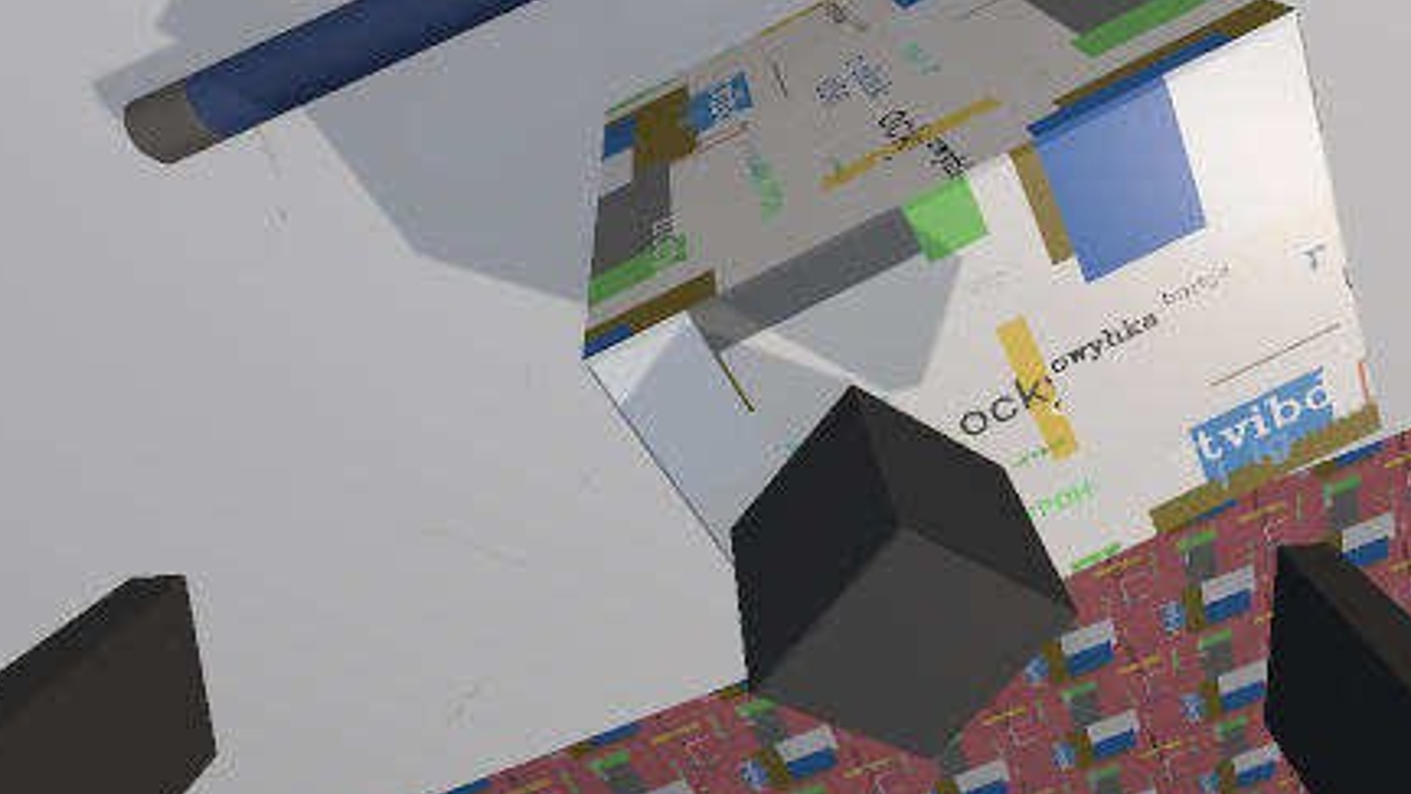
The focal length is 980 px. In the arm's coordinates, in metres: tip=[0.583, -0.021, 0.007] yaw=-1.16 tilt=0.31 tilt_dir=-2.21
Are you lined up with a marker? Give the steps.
Marker: at (436, 4)
Going straight down, the gripper lands at: (717, 459)
Gap right in the picture ~ -0.041 m
Gap up in the picture ~ 0.042 m
Picture right, in the arm's axes = (cos(yaw), sin(yaw)) = (cos(-1.16), sin(-1.16)) = (0.399, -0.917)
Picture up, in the arm's axes = (-sin(yaw), cos(yaw)) = (0.917, 0.399)
Move = gap right * picture right + gap up * picture up = -0.041 * (0.399, -0.917) + 0.042 * (0.917, 0.399) = (0.022, 0.054) m
Goal = tip + move = (0.583, -0.021) + (0.022, 0.054) = (0.605, 0.033) m
Length of the move = sqrt(0.022**2 + 0.054**2) = 0.058 m
Lined up (within 0.02 m)? 0.058 >= 0.02, so no
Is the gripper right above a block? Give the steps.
Block: at (890, 579)
Going straight down, the gripper lands at: (717, 459)
Gap right in the picture ~ 0.016 m
Gap up in the picture ~ 0.003 m
Picture right, in the arm's axes = (cos(yaw), sin(yaw)) = (cos(-1.16), sin(-1.16)) = (0.399, -0.917)
Picture up, in the arm's axes = (-sin(yaw), cos(yaw)) = (0.917, 0.399)
Move = gap right * picture right + gap up * picture up = 0.016 * (0.399, -0.917) + 0.003 * (0.917, 0.399) = (0.009, -0.013) m
Goal = tip + move = (0.583, -0.021) + (0.009, -0.013) = (0.592, -0.034) m
Length of the move = sqrt(0.009**2 + (-0.013)**2) = 0.016 m
Lined up (within 0.02 m)? 0.016 < 0.02, so yes
